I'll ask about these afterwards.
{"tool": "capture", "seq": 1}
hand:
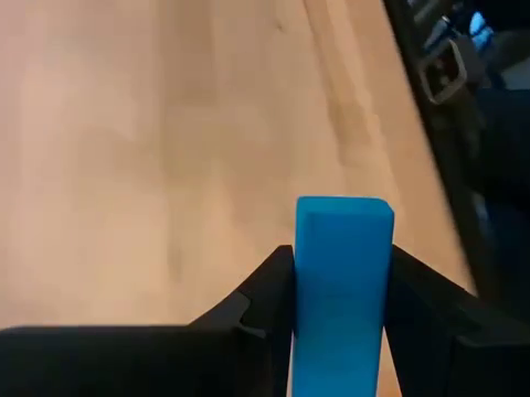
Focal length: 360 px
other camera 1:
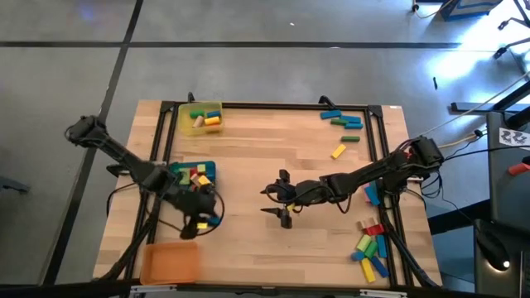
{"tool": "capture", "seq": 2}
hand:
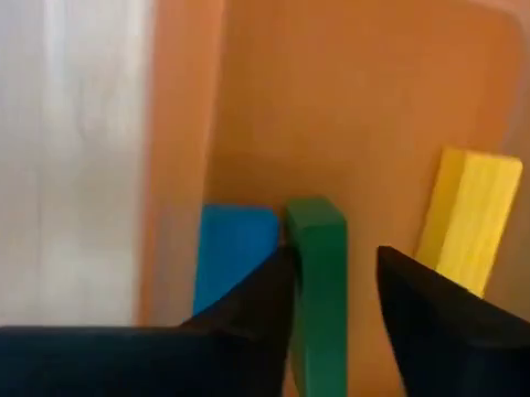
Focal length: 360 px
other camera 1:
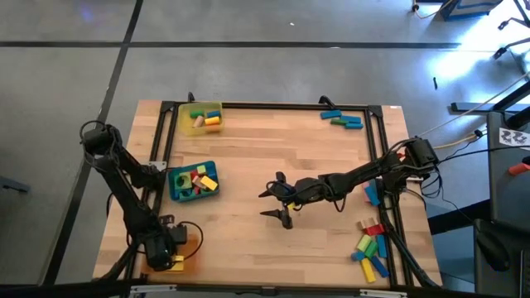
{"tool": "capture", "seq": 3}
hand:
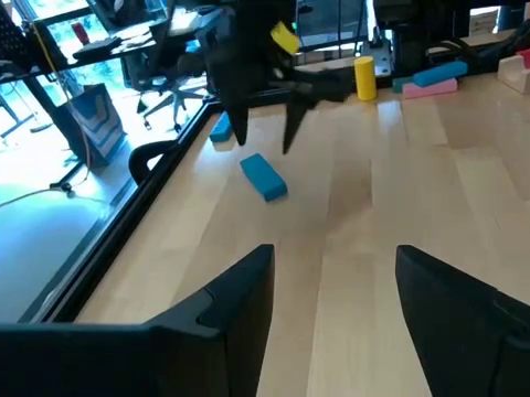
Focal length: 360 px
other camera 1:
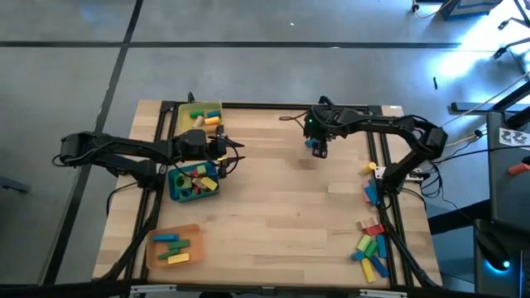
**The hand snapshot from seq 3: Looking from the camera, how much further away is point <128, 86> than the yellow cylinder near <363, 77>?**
Approximately 2259 millimetres

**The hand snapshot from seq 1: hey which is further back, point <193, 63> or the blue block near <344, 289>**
Point <193, 63>

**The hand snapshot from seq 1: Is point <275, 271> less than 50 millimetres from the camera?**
No

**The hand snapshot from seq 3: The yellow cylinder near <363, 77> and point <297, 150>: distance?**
Approximately 164 millimetres

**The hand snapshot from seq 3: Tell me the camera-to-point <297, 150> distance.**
Approximately 488 millimetres

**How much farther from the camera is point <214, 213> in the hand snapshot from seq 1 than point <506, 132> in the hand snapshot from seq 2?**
141 millimetres

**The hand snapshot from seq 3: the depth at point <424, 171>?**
Approximately 382 millimetres

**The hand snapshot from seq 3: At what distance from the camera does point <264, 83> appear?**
Approximately 345 millimetres

